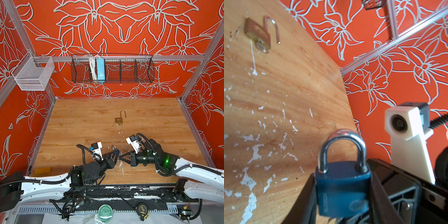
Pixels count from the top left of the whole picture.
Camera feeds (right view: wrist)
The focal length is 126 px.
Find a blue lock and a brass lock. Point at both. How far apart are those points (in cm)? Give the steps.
Blue lock: pixel (342, 191), depth ≈ 7.8 cm
Brass lock: pixel (257, 33), depth ≈ 29.5 cm
Difference across the image ≈ 29.0 cm
Depth difference = 29.5 - 7.8 = 21.7 cm
Straight-line distance = sqrt(difference across the image^2 + depth difference^2) = sqrt(29.0^2 + 21.7^2) = 36.2 cm
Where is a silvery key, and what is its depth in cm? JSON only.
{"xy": [262, 46], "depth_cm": 30.5}
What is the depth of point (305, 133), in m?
0.337
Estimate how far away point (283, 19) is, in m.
0.451
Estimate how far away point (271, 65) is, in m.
0.321
